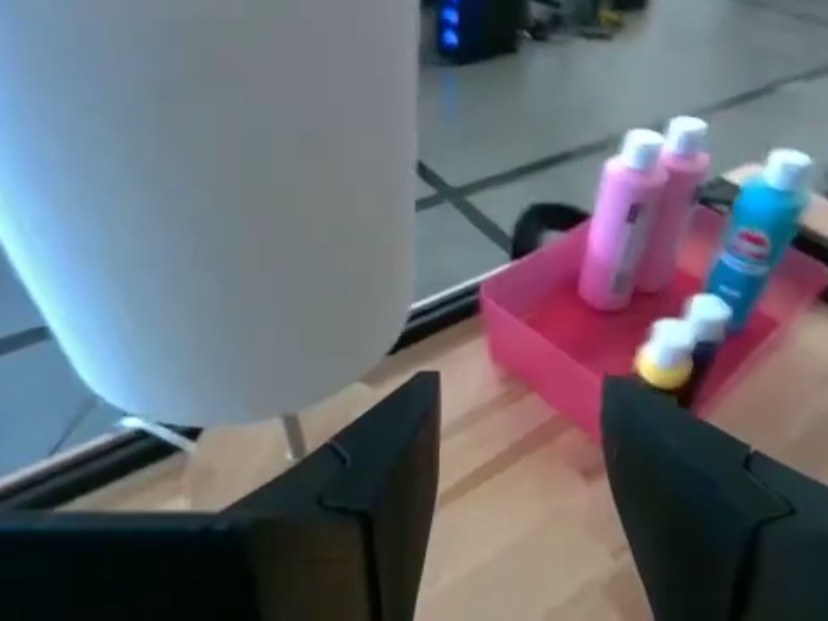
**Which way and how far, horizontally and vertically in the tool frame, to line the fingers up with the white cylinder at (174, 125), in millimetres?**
84 to the left, 51 up

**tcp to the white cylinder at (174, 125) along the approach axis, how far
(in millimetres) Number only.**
50

